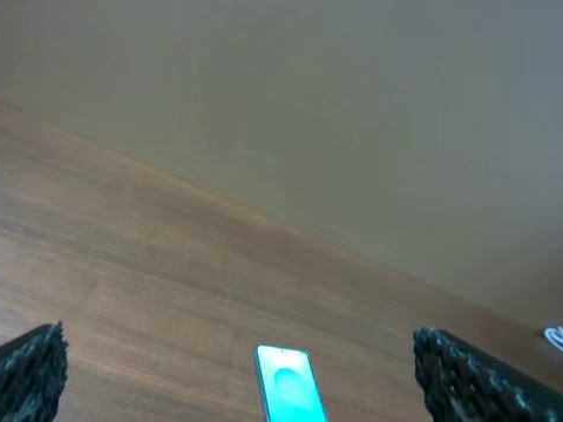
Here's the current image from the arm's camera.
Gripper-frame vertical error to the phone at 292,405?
Move the gripper 27.3 centimeters down.
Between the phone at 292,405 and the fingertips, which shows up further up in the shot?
The fingertips are further up in the shot.
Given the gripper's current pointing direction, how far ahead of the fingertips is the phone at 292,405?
Roughly 18.9 centimeters.
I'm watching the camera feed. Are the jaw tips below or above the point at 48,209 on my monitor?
The jaw tips appear below the point at 48,209 in the photo.
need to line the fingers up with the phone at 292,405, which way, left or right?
I'm going with right.
